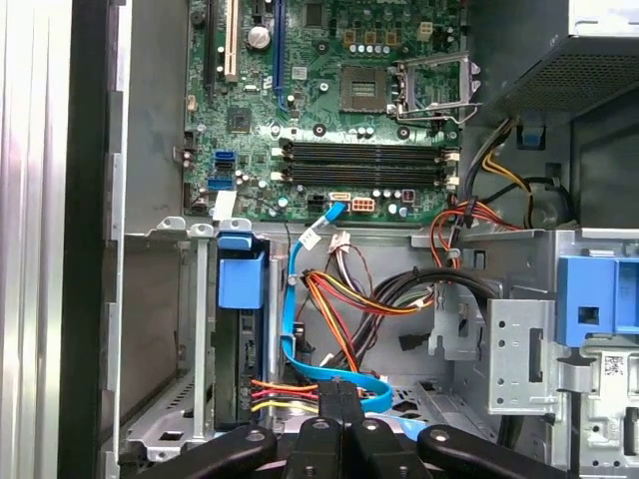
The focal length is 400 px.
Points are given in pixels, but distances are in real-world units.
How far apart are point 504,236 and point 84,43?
0.848 feet

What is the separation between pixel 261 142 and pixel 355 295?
0.537 feet

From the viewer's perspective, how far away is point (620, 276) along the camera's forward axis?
0.655 feet

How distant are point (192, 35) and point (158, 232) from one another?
0.756 ft

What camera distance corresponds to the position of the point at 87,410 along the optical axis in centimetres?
19.3

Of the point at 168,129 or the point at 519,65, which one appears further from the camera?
the point at 168,129

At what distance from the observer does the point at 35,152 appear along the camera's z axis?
369 millimetres

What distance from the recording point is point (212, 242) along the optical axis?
21.6 cm

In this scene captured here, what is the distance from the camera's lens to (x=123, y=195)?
201mm

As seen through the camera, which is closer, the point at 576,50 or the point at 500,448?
the point at 500,448

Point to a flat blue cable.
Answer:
[290, 309]

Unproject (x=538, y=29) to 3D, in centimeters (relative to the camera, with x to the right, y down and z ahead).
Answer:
(13.4, -13.2, 23.9)

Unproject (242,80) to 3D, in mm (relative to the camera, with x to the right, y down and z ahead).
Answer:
(-69, -147, 352)

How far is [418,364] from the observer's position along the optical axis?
0.365m

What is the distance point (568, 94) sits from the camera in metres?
0.288

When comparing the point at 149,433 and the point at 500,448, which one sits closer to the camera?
the point at 500,448

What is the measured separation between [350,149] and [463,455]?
283 mm

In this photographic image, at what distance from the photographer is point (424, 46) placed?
0.352 m
